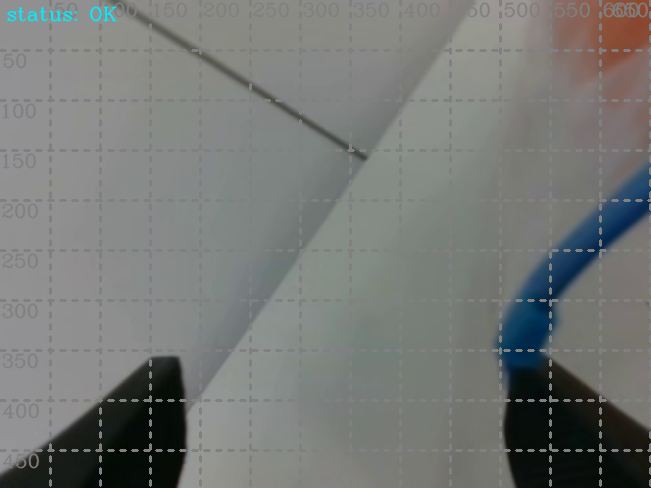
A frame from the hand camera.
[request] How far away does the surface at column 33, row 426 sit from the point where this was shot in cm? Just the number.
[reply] 55.1
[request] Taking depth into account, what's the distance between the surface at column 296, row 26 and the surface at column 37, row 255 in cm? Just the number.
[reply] 28.0
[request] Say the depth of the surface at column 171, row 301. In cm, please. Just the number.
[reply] 55.4
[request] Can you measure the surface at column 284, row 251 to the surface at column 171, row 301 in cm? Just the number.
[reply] 11.0
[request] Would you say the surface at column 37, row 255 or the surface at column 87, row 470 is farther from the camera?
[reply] surface at column 37, row 255
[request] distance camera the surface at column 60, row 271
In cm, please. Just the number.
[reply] 51.6
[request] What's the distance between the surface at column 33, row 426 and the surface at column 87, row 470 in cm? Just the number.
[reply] 53.8
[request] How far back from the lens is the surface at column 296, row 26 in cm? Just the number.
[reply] 49.8
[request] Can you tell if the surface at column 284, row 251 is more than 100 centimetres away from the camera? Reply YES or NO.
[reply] NO
